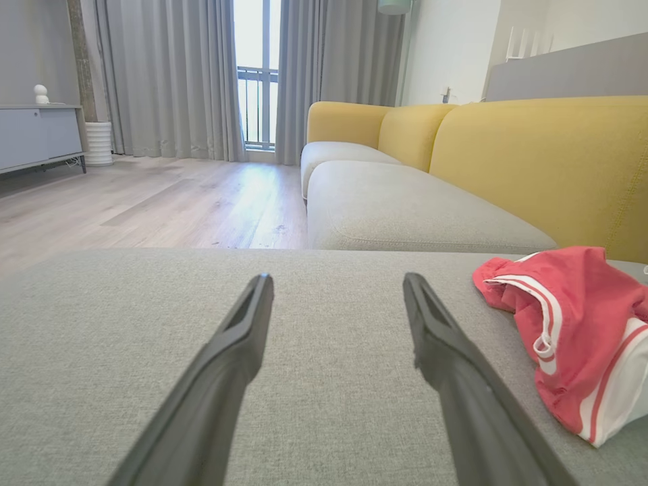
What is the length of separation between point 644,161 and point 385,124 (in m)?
2.169

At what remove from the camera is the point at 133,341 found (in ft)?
0.901

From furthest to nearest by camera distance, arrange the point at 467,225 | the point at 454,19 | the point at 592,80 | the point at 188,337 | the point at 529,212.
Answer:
the point at 454,19
the point at 592,80
the point at 529,212
the point at 467,225
the point at 188,337

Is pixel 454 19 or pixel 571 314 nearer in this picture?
pixel 571 314

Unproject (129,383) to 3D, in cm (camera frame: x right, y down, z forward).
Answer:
(-14.0, 10.1, 23.5)

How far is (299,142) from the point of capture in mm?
3674

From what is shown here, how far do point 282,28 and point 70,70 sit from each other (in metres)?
1.934

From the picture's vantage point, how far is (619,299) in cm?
24.6

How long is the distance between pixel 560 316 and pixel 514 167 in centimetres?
93.7

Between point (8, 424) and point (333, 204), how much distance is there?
76.8cm

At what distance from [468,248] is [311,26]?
3.418m

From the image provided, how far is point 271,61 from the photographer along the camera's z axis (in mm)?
3557

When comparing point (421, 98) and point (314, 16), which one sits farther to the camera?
point (314, 16)

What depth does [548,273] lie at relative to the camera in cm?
27.9

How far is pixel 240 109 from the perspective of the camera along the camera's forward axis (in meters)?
3.589

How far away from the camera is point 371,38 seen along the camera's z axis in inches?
133.15

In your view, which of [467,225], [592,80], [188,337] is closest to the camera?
[188,337]

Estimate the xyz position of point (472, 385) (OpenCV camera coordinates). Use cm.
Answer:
(3.1, 3.0, 6.7)

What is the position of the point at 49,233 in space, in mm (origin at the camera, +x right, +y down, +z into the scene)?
(-1212, -40, 1467)

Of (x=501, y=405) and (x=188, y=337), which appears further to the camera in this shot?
(x=188, y=337)

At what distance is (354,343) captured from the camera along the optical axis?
28.2 centimetres

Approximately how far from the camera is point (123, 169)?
2.854 metres

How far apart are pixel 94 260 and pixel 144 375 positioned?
0.846ft
